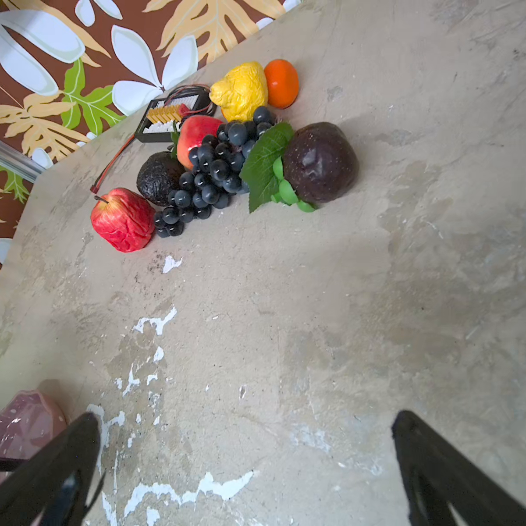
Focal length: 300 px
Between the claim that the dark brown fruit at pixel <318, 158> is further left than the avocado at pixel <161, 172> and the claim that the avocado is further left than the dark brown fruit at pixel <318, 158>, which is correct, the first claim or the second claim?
The second claim.
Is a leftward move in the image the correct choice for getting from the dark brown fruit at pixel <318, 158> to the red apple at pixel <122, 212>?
Yes.
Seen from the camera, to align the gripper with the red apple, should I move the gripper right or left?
Left.
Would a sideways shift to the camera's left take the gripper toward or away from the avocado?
Toward.
